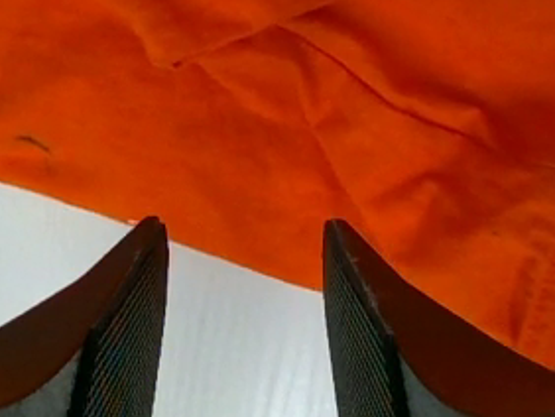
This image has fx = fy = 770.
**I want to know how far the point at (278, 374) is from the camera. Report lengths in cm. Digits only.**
32.1

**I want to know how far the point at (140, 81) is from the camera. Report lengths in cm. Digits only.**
25.6

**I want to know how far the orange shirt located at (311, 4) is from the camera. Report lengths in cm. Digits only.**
22.3

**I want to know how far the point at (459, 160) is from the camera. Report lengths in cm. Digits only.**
23.7

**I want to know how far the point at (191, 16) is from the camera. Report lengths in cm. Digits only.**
22.3

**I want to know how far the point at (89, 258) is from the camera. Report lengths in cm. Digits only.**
31.1

